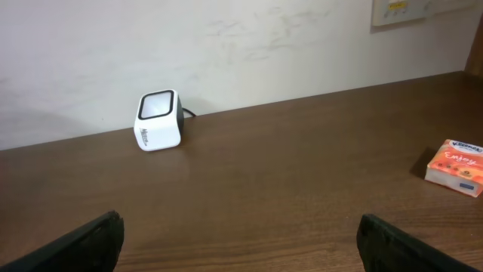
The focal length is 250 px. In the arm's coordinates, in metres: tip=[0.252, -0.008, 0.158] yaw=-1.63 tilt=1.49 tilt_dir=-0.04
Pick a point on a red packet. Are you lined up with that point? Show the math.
Red packet: at (455, 166)
Where the gripper would land, going straight down: below the picture
Offset right in the picture ≈ 0.241 m
Offset up in the picture ≈ 0.177 m
Picture right, in the arm's axes = (cos(yaw), sin(yaw)) = (cos(-1.63), sin(-1.63)) = (-0.059, -0.998)
Picture up, in the arm's axes = (-sin(yaw), cos(yaw)) = (0.998, -0.059)
Move = offset right × picture right + offset up × picture up = 0.241 × (-0.059, -0.998) + 0.177 × (0.998, -0.059) = (0.162, -0.251) m
Target = tip + move = (0.252, -0.008) + (0.162, -0.251) = (0.414, -0.259) m
Length of the move = √(0.162² + (-0.251)²) = 0.299 m
Lined up (within 0.02 m)? 0.299 ≥ 0.02, so no
